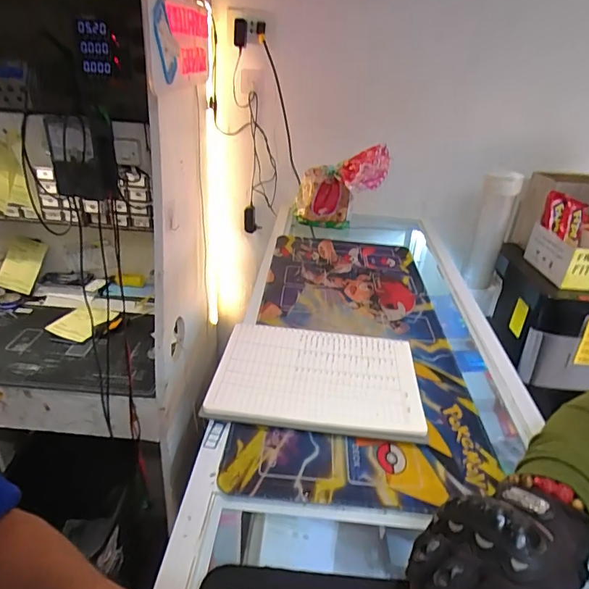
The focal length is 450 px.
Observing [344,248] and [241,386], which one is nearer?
[241,386]

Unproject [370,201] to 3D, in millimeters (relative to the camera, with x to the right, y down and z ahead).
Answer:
(187, -228, 1115)

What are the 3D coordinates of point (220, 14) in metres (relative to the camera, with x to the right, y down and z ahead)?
(-0.139, -0.527, 0.859)

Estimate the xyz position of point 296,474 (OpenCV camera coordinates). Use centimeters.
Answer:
(0.2, 18.3, 46.3)

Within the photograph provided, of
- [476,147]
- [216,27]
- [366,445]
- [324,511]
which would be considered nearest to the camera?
[324,511]

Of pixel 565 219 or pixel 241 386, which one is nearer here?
pixel 241 386

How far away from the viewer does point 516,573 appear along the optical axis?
11.74 inches

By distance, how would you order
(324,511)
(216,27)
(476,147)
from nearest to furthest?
(324,511)
(216,27)
(476,147)

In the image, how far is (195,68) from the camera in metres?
0.808

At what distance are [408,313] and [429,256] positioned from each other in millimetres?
437

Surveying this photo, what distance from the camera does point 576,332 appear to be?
3.121ft

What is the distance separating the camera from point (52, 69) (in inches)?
30.07

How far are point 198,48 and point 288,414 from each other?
2.163 ft

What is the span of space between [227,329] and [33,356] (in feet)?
1.624

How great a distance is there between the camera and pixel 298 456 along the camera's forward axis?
48.5 centimetres

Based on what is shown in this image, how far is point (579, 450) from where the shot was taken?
43.5cm

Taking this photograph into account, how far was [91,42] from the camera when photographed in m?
0.717

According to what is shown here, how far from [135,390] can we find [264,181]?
0.574m

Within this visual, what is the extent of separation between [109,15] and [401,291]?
636mm

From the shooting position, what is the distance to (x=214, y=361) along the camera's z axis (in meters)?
1.287

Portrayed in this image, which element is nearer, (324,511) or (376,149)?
(324,511)

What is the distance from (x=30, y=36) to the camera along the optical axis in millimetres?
742

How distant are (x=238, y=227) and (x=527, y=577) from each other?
989 millimetres
